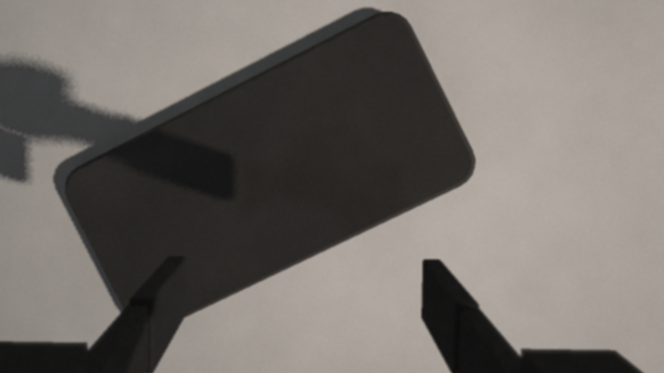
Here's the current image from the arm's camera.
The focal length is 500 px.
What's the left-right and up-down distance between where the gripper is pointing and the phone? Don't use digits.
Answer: Left one centimetre / up three centimetres.
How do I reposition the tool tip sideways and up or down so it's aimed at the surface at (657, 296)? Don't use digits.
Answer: Right fourteen centimetres / down three centimetres.
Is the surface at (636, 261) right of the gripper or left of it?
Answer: Right.
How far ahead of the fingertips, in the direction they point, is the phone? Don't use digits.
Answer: Six centimetres.
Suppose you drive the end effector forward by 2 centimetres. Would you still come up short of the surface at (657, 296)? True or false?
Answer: True.
